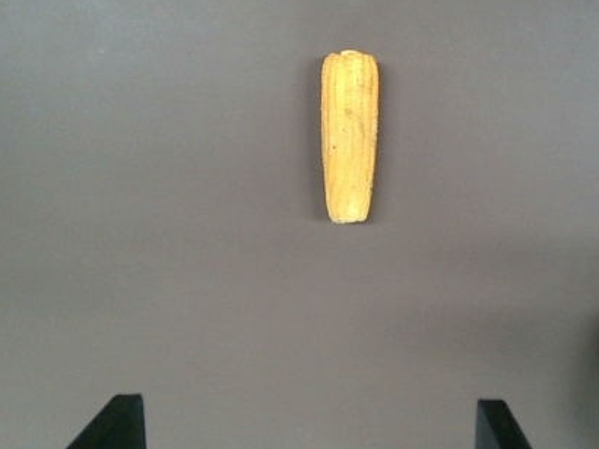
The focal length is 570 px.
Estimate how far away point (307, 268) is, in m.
0.565
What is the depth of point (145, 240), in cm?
55.7
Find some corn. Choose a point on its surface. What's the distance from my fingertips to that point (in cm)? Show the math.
Where the fingertips would meet: at (315, 411), depth ≈ 16.4 cm
Corn: at (349, 138), depth ≈ 50.2 cm
Forward = object depth - fingertip depth = 50.2 - 16.4 = 33.8 cm
Right of the fingertips ≈ 0.8 cm
Down from the fingertips ≈ -11.9 cm
Distance = sqrt(forward^2 + right^2 + down^2) = sqrt(33.8^2 + 0.8^2 + (-11.9)^2) = 35.8 cm
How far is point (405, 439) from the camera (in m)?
0.600
